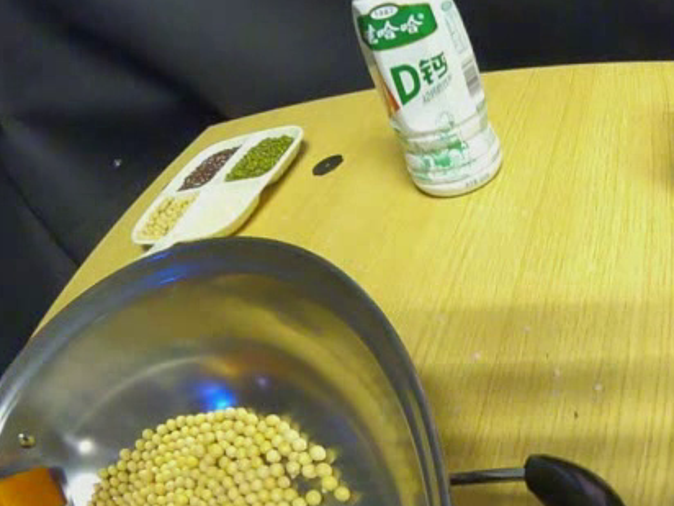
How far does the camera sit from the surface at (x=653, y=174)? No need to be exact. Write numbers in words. two hundred eighty-six millimetres
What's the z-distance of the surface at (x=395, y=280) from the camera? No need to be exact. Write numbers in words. three hundred sixteen millimetres
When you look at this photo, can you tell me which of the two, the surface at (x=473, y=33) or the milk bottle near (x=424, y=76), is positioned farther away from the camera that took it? the surface at (x=473, y=33)
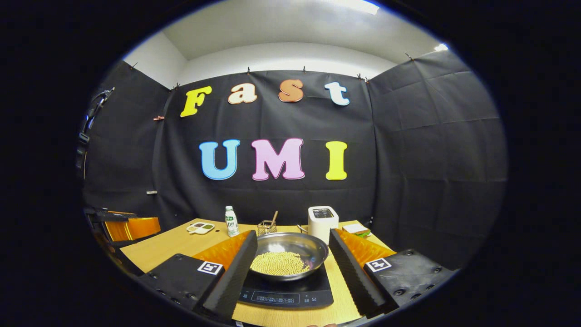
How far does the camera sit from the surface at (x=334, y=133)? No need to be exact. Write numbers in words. one thousand forty-six millimetres
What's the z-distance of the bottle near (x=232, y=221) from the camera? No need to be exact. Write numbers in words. six hundred eighty-two millimetres
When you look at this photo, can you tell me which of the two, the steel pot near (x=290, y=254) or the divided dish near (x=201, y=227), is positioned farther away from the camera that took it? the divided dish
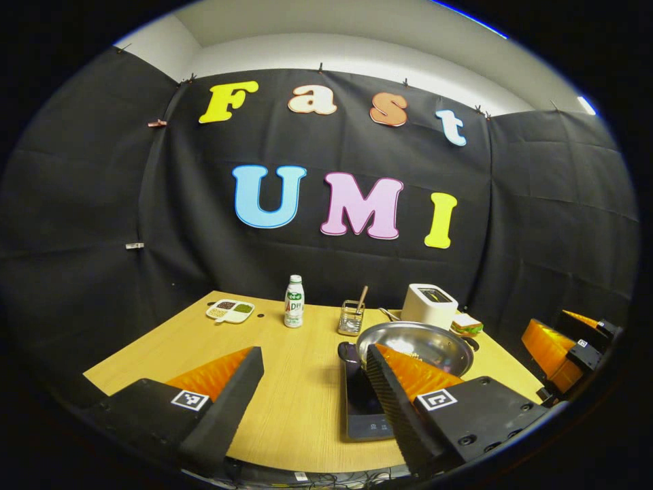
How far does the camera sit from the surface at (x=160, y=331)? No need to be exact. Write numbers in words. four hundred ninety-one millimetres
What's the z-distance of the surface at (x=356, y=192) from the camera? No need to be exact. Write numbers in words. nine hundred forty-seven millimetres
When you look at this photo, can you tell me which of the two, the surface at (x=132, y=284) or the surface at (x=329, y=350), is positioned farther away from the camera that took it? the surface at (x=132, y=284)
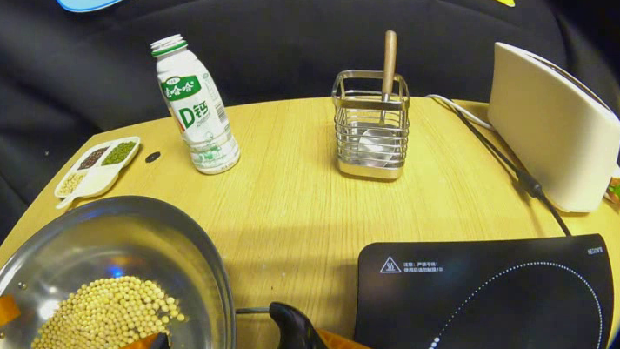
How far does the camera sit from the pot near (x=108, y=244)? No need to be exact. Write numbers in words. two hundred two millimetres
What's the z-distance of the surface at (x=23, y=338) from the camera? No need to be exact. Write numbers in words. one hundred ten millimetres
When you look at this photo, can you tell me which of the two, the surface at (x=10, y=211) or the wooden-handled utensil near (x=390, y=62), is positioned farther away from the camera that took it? the surface at (x=10, y=211)
